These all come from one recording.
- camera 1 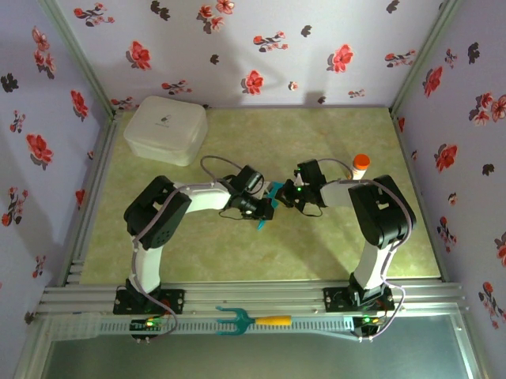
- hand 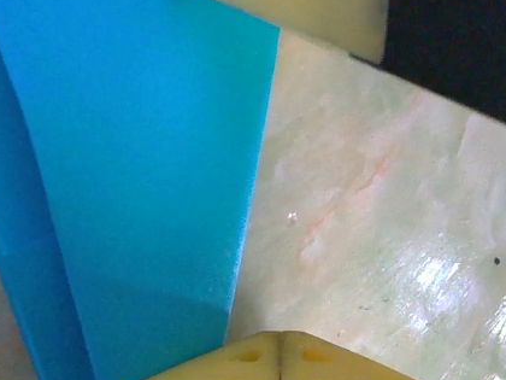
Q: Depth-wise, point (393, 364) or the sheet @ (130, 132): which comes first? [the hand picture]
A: The sheet @ (130, 132)
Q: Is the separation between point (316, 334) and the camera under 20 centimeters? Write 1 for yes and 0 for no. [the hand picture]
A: 1
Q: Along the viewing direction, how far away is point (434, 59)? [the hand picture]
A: About 4 centimeters
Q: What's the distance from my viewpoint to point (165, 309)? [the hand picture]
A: About 8 centimeters
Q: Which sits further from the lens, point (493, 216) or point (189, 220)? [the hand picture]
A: Point (493, 216)
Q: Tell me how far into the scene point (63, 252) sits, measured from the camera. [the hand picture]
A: About 7 centimeters
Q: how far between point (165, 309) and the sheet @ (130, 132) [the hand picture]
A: About 3 centimeters
